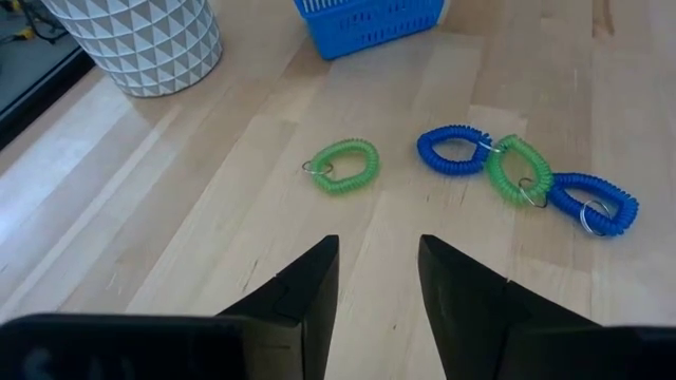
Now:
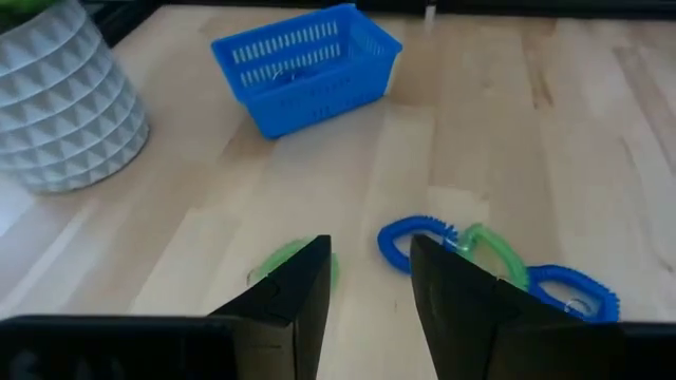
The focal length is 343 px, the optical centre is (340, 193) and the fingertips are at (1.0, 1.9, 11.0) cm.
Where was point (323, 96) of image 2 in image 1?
[379, 19]
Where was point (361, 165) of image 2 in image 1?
[409, 85]
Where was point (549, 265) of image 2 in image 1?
[576, 173]
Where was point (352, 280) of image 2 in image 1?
[389, 177]
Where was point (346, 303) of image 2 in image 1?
[384, 194]
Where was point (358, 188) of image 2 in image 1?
[404, 104]
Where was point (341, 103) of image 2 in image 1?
[395, 29]
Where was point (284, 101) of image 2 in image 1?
[342, 21]
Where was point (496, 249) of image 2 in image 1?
[527, 157]
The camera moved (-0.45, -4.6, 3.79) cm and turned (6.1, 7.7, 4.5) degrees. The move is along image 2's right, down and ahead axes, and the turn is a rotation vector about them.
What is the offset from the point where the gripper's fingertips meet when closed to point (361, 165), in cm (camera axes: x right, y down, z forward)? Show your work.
Same point in image 1: (409, 85)
Lens distortion: small
Corrected for the turn = (409, 85) rotated by (-6.1, -7.7, -4.5) degrees = (354, 122)
Shift in y = 122 - 165 = -43 px
Pixels from centre = 122 - 193 = -71 px
Depth = (focal length × move down - pixels from centre × move ahead) / shift = (343 × (-4.6) - (-71) × 3.79) / (-43) = (-1577.8 - (-269.09)) / (-43) = -1308.71 / (-43) = 30.4 cm
Right of the camera = (x - centre x) × depth / focal length = (361 - 340) × 30.4 / 343 = 1.9 cm
Down from the camera = (y - centre y) × depth / focal length = (165 - 193) × 30.4 / 343 = -2.5 cm
From the fingertips = (right, down, depth) - fingertips = (1.9, -2.5, 30.4) - (1.0, 1.9, 11.0) = (0.9, -4.4, 19.4) cm
Is that point where the fingertips would close? no
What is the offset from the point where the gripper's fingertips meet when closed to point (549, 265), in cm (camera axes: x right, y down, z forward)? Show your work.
Same point in image 1: (576, 173)
Lens distortion: small
Corrected for the turn = (576, 173) rotated by (-6.1, -7.7, -4.5) degrees = (512, 194)
Shift in y = 194 - 265 = -71 px
Pixels from centre = 194 - 193 = 1 px
Depth = (focal length × move down - pixels from centre × move ahead) / shift = (343 × (-4.6) - 1 × 3.79) / (-71) = (-1577.8 - 3.79) / (-71) = -1581.59 / (-71) = 22.3 cm
Right of the camera = (x - centre x) × depth / focal length = (549 - 340) × 22.3 / 343 = 13.6 cm
Down from the camera = (y - centre y) × depth / focal length = (265 - 193) × 22.3 / 343 = 4.7 cm
From the fingertips = (right, down, depth) - fingertips = (13.6, 4.7, 22.3) - (1.0, 1.9, 11.0) = (12.6, 2.8, 11.3) cm
Is that point where the fingertips would close? no
